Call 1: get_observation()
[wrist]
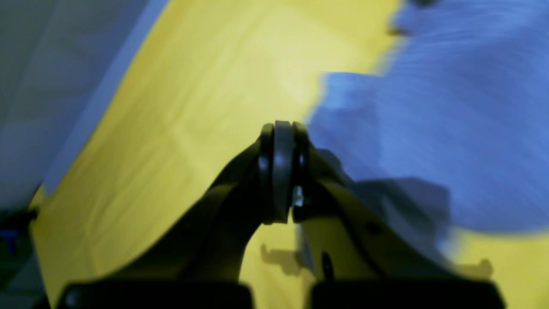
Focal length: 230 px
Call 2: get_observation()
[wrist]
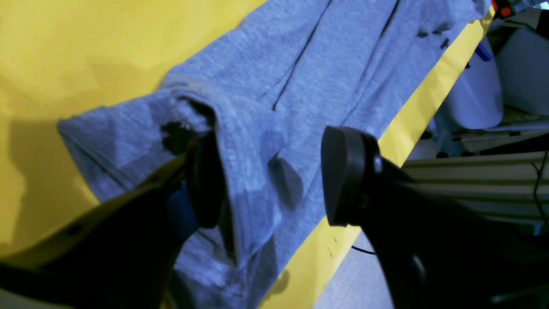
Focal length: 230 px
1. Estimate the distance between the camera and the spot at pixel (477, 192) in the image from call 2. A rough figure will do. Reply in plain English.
Maybe 279 millimeters.
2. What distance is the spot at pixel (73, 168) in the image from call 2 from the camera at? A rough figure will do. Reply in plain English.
Somewhere near 136 millimeters.
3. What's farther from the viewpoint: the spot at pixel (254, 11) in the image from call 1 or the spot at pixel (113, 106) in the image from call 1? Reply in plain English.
The spot at pixel (113, 106) in the image from call 1, it's more distant.
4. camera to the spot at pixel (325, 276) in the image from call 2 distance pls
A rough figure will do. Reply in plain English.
Around 213 millimeters.
